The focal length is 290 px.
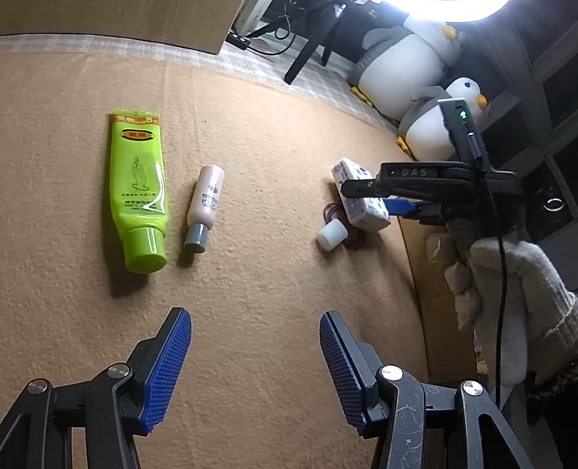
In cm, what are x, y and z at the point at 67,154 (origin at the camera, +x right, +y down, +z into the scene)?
(-17.2, -6.4, 17.4)

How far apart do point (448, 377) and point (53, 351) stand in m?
0.363

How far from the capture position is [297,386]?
19.8cm

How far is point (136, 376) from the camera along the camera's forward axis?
68 mm

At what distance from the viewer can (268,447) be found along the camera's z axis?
16.3 cm

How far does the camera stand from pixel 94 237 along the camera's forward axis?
0.539 feet

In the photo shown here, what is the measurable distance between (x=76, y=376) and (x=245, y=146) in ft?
0.826

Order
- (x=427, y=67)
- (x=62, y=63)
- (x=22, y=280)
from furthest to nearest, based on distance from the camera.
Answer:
(x=427, y=67)
(x=62, y=63)
(x=22, y=280)

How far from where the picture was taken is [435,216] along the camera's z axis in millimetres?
240

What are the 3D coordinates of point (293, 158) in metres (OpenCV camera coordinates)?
(0.005, -0.084, 0.318)

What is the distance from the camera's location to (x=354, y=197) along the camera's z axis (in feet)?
0.950

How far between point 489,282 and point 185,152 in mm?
281

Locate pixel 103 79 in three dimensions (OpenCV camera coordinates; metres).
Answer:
(-0.186, -0.162, 0.223)

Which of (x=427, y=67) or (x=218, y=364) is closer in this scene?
(x=218, y=364)

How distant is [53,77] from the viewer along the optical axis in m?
0.189

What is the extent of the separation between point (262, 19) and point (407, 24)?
0.295 meters

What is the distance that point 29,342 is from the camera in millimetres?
111

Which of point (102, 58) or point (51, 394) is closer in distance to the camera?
point (51, 394)

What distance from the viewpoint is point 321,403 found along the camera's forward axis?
201mm

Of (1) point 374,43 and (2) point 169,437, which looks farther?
(1) point 374,43

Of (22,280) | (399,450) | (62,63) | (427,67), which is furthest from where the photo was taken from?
(427,67)

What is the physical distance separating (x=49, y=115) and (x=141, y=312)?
19.4cm

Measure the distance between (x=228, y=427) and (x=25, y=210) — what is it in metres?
0.204
